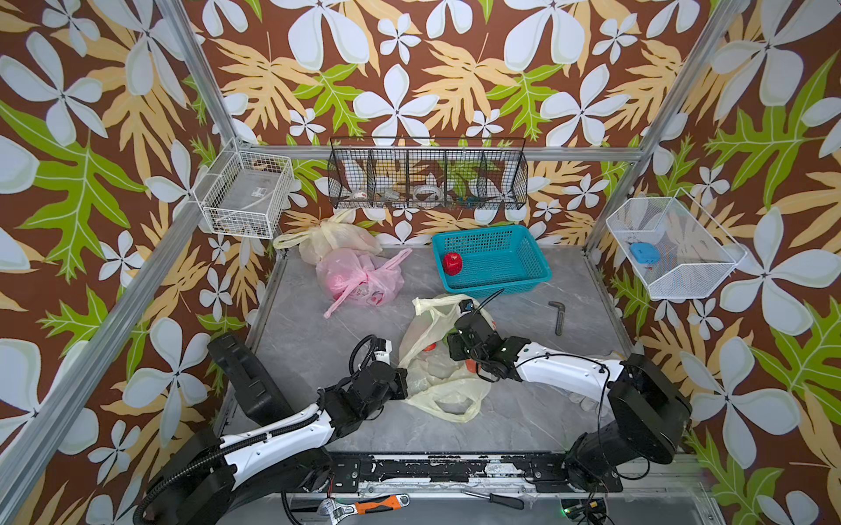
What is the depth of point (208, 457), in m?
0.427
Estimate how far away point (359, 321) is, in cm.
103.9
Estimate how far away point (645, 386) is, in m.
0.496
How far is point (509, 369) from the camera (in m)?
0.626
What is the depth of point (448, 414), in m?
0.804
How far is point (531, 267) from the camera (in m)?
1.107
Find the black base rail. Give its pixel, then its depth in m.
(346, 472), 0.757 m
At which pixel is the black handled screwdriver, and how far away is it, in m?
(514, 502), 0.714 m
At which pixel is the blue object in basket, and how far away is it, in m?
(644, 252), 0.849 m
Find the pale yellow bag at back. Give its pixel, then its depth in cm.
(337, 232), 107.0 cm
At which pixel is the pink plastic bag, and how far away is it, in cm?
(366, 281), 101.1 cm
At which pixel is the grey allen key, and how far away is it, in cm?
(561, 306), 105.3 cm
